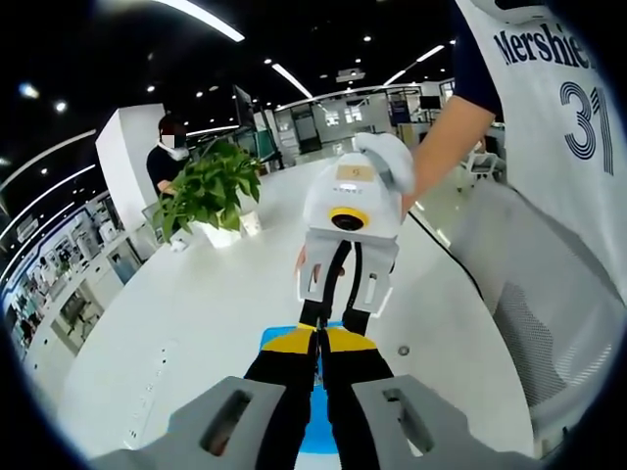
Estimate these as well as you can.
Of the spot at (141, 227) and the spot at (304, 124), the one with the larger depth is the spot at (304, 124).
The camera sees the spot at (149, 207) at a depth of 2.13 m.
In the depth comparison of the spot at (243, 300) and the spot at (329, 95), the closer one is the spot at (243, 300).
distance from the spot at (490, 277) to the spot at (243, 300) is roughly 0.49 m
The spot at (437, 344) appears at a camera distance of 0.22 m.
distance from the spot at (437, 344) to the spot at (329, 95) is roughly 6.04 m
In camera coordinates, the spot at (490, 277) has a depth of 0.27 m.
